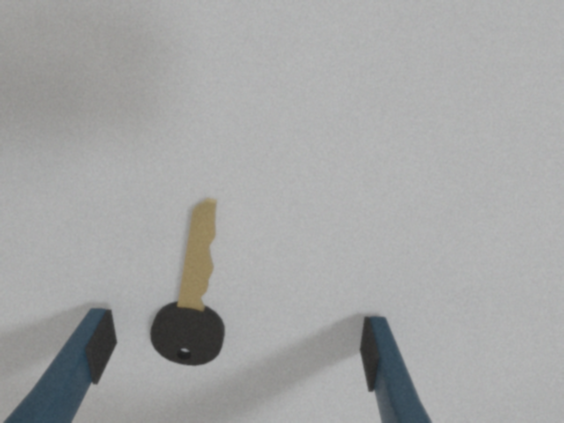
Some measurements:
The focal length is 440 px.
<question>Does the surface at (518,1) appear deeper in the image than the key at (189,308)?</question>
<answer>no</answer>
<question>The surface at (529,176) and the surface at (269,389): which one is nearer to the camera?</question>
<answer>the surface at (529,176)</answer>
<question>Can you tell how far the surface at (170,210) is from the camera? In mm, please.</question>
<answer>106 mm</answer>
